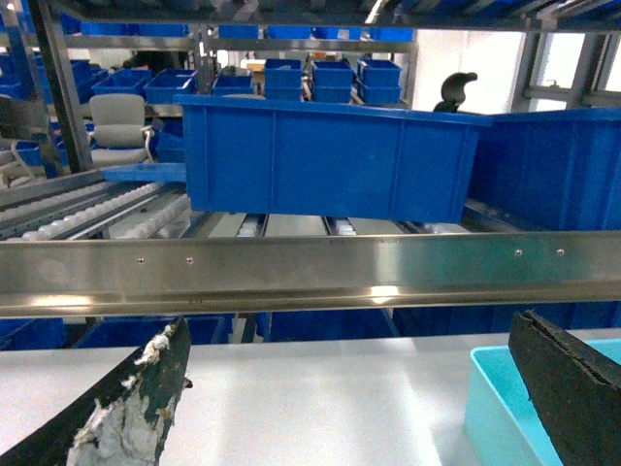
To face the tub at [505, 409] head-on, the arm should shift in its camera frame down.
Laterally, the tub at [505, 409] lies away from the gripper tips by 153 mm right.
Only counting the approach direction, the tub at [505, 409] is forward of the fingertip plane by 142 mm.
